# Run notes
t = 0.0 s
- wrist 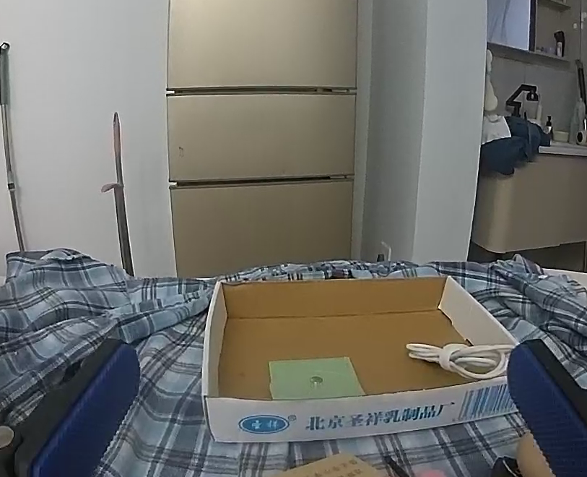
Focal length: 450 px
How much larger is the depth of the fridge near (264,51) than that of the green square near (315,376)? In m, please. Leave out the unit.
0.76
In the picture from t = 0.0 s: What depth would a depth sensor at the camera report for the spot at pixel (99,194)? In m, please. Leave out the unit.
1.61
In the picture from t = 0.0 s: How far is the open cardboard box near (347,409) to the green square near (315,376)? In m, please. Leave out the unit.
0.08
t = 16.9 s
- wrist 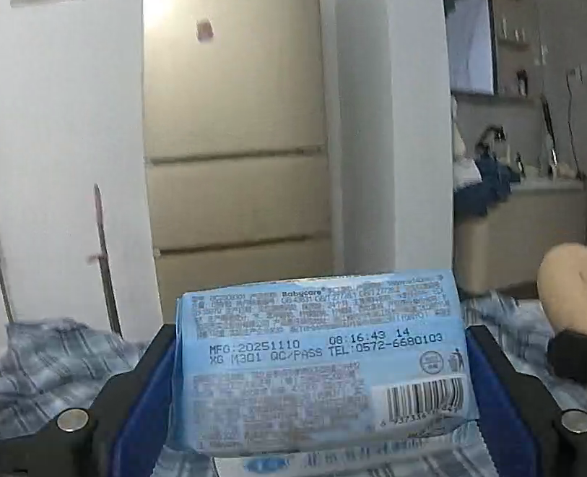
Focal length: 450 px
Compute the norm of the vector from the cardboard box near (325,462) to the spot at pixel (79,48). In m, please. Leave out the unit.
1.70
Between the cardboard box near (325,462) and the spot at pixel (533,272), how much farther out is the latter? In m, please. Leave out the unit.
1.38
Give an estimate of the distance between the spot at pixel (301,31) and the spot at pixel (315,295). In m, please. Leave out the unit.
1.24
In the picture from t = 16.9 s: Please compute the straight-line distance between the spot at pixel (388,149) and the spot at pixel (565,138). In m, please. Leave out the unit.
1.23
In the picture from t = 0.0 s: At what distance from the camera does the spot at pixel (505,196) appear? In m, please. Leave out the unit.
1.48
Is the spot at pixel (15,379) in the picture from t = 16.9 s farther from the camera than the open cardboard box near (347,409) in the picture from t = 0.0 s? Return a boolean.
True
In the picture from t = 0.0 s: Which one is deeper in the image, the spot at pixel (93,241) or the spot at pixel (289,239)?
spot at pixel (93,241)
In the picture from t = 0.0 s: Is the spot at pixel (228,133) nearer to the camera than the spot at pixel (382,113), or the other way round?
spot at pixel (228,133)
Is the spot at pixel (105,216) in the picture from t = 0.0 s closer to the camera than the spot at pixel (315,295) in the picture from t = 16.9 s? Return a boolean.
False
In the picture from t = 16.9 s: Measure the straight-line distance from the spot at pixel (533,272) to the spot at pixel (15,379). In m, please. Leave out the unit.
1.84
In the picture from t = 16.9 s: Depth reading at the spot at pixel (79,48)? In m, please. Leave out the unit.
1.46
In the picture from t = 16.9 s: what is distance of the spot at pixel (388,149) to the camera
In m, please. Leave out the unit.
1.46
